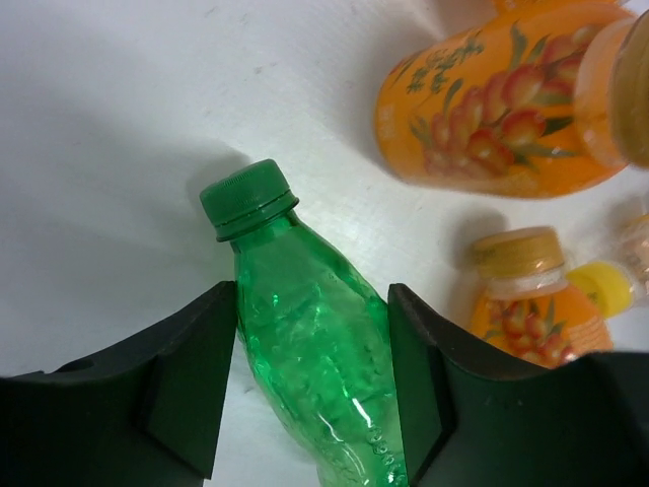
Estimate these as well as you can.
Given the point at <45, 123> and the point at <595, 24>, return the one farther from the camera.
the point at <45, 123>

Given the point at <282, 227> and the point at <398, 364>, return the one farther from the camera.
the point at <282, 227>

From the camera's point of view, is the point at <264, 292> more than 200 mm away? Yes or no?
no

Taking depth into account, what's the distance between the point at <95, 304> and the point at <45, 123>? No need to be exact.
approx. 66 mm

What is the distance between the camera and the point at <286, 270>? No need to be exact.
approx. 142 mm

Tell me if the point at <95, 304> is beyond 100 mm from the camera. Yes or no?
yes

